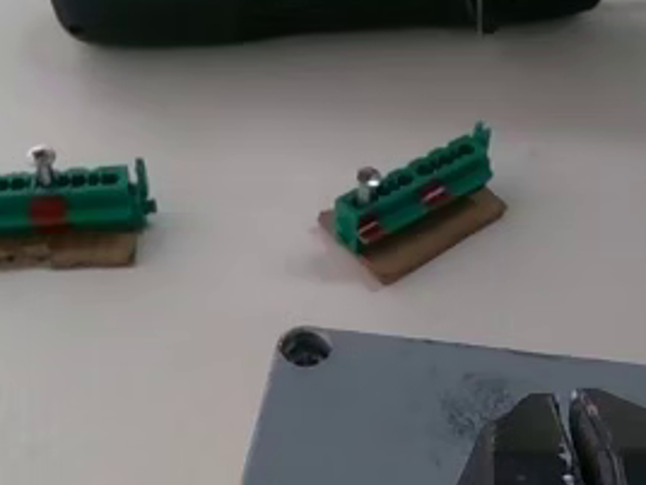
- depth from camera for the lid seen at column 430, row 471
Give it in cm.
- 13.5 centimeters.
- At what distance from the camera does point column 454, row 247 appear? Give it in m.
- 0.249 meters.
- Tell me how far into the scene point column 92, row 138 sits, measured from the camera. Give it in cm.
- 28.2 centimeters.
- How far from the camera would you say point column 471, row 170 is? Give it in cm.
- 24.7 centimeters.
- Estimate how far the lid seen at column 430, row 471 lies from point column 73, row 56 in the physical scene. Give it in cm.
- 21.7 centimeters.
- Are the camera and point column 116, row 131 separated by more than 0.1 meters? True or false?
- True.
